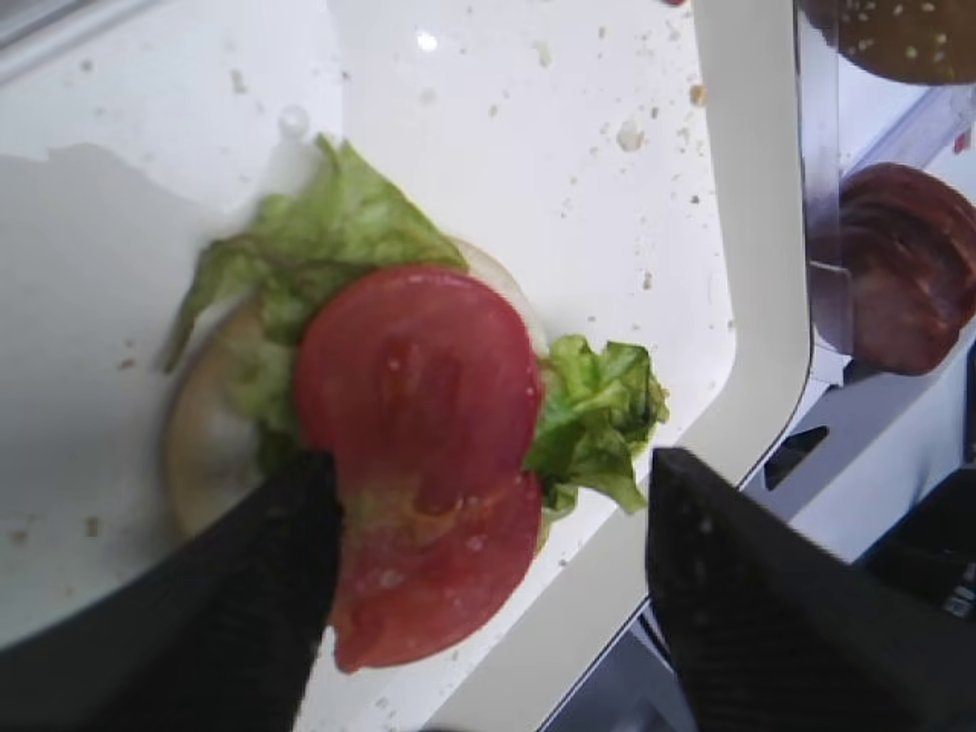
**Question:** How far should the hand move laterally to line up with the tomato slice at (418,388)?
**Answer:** 14 mm left

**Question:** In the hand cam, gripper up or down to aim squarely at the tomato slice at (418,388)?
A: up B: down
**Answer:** A

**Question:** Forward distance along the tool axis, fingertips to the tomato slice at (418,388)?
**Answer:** 19 mm

